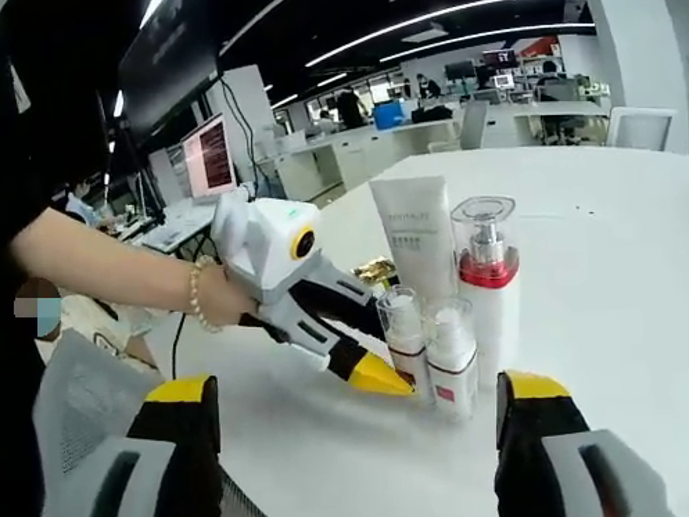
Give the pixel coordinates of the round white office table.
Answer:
[641, 262]

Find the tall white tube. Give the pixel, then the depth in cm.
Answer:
(413,237), 20.8 cm

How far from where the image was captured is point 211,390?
93 millimetres

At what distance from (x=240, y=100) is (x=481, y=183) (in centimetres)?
482.8

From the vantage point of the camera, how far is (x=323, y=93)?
5258mm

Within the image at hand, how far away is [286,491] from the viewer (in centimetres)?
19.3

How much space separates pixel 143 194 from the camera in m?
1.25

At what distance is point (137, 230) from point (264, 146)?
320.5 cm

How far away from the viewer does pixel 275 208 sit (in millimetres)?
212

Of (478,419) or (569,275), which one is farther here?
(569,275)

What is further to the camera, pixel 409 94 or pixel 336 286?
pixel 409 94

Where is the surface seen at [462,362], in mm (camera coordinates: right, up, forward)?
(74, -66, 166)

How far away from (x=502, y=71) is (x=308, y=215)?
17.788 ft

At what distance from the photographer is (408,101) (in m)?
2.81

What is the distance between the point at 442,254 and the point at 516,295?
0.06 metres

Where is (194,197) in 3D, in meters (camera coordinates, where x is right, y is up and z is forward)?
(-0.528, 0.210, 0.920)

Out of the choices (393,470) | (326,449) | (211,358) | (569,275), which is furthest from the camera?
(211,358)

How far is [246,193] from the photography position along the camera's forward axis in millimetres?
217

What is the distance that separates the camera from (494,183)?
2.116 ft
